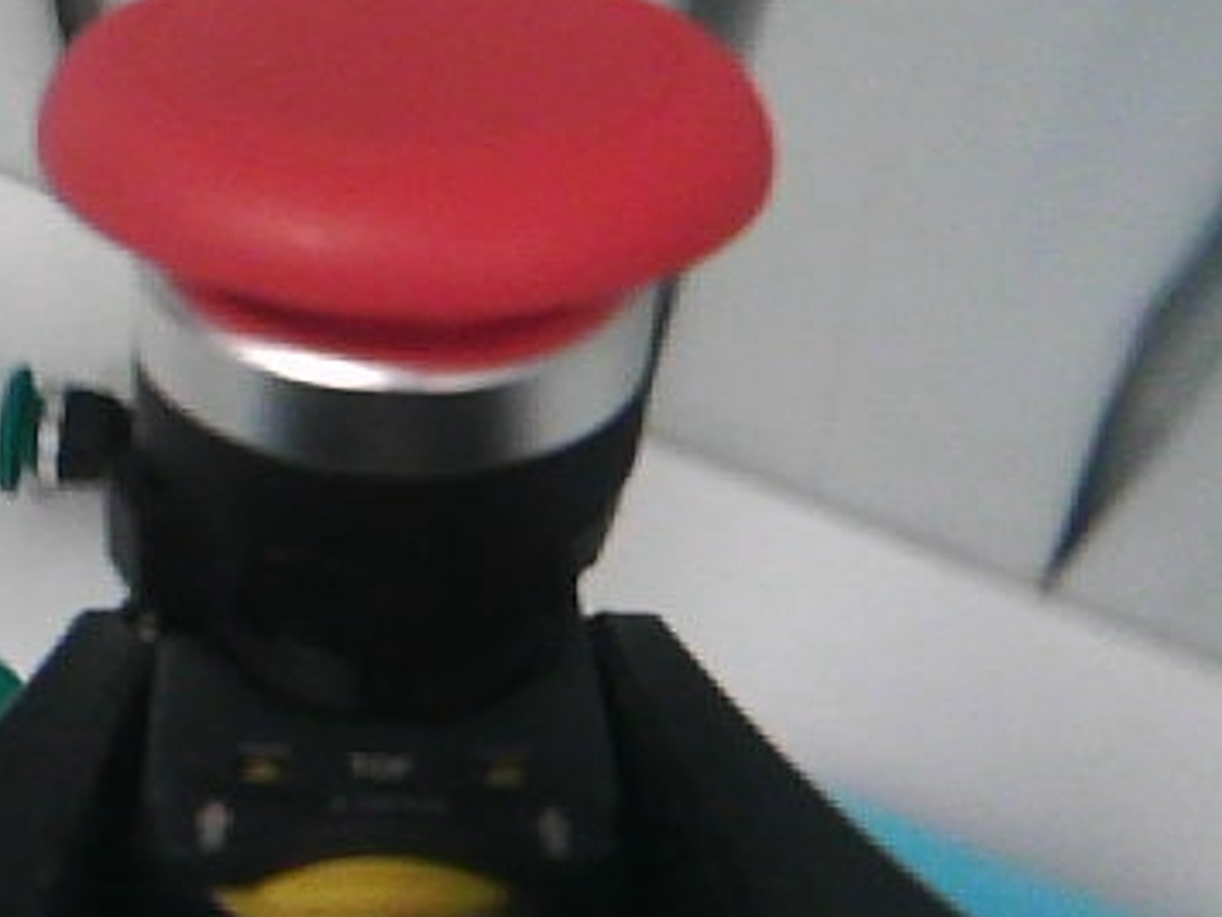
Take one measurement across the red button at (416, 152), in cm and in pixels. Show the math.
Actual size ≈ 3.9 cm
Opposite edges: (42, 152), (770, 152)
Size in pixels = 770 - 42 = 728 px
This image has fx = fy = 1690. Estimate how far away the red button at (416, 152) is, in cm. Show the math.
Depth = focal length · actual size / size in pixels = 1690 · 3.9 / 728 = 9.1 cm
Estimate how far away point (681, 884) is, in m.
0.089
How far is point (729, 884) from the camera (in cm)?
8.3
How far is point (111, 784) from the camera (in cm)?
9.4
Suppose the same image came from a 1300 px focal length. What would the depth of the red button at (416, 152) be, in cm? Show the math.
Depth = focal length · actual size / size in pixels = 1300 · 3.9 / 728 = 7.0 cm
